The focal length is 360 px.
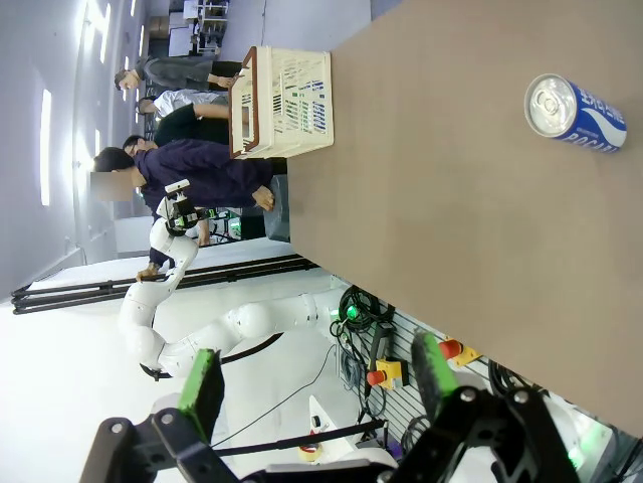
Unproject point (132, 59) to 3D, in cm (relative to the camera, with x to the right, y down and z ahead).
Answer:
(-360.8, -361.6, 562.7)

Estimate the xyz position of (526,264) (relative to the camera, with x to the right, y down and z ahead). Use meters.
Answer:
(0.266, 0.020, 0.414)

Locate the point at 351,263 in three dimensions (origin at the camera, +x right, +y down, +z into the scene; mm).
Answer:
(75, 35, 876)

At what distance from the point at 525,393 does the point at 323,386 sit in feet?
4.515

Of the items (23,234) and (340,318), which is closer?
(340,318)

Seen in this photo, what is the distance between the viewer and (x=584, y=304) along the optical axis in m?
0.334

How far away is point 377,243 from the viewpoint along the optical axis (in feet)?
2.484

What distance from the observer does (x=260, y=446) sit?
0.732 m

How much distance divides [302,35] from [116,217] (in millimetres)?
4196

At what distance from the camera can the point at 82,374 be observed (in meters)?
1.529

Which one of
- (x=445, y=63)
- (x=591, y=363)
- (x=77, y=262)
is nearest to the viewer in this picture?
(x=591, y=363)

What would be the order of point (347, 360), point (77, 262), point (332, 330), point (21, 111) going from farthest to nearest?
point (77, 262) → point (21, 111) → point (347, 360) → point (332, 330)

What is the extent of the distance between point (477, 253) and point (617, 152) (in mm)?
256

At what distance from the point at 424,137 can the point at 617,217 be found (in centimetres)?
35.7

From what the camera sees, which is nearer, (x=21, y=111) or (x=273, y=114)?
(x=273, y=114)

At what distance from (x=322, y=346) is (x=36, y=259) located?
96.19 inches

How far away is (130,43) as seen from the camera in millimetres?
5599

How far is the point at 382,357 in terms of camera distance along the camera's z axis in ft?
3.208

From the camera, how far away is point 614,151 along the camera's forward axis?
278mm

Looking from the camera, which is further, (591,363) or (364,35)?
(364,35)

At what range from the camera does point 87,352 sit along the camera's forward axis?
60.79 inches

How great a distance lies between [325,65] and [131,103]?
718.8 centimetres

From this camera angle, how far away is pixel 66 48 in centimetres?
272.5
